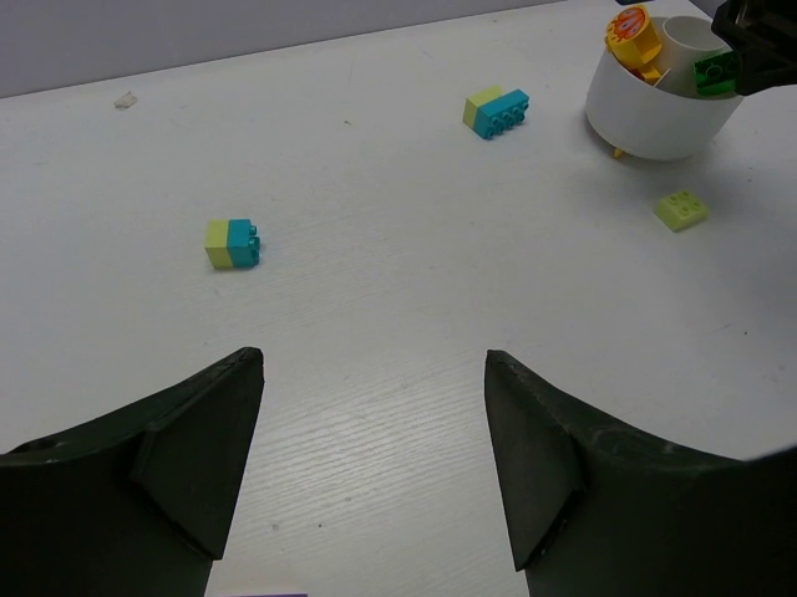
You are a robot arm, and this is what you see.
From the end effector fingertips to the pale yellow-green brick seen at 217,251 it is 32.9 centimeters.
